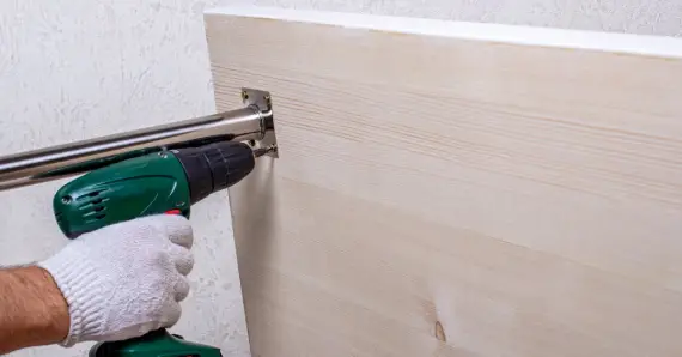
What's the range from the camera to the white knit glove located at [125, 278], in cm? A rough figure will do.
It's about 88 centimeters away.

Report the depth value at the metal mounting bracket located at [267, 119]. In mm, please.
951 millimeters or so.

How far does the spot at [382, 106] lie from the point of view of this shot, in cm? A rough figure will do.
Roughly 84 centimeters from the viewpoint.

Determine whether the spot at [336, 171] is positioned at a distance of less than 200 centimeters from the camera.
yes

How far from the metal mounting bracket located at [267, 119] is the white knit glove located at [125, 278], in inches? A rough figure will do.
My estimate is 7 inches.

